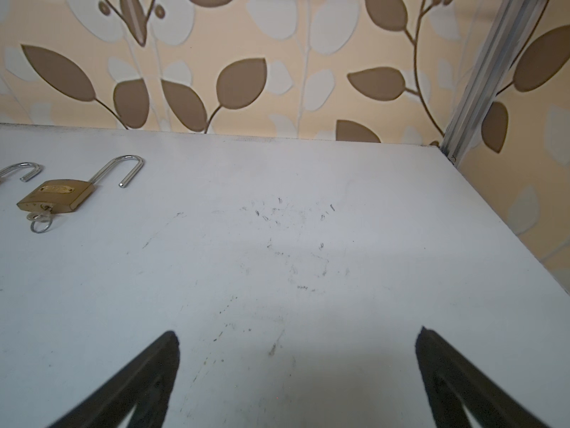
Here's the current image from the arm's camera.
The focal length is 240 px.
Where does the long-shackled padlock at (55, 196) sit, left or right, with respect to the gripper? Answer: Left, judging by the image.
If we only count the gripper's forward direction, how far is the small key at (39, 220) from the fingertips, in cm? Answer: It's 17.8 centimetres.
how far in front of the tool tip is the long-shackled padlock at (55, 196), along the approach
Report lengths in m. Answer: Close to 0.202 metres.
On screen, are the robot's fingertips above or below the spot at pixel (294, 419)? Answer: In the image, the robot's fingertips are above the spot at pixel (294, 419).
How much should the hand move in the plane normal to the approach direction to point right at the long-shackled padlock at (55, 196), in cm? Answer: It's 28.8 centimetres left and 3.0 centimetres down.
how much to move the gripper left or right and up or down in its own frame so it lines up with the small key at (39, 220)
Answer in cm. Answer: You'd move 29.2 centimetres left and 4.7 centimetres down.
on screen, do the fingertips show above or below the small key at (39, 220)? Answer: In the photo, the fingertips are below the small key at (39, 220).
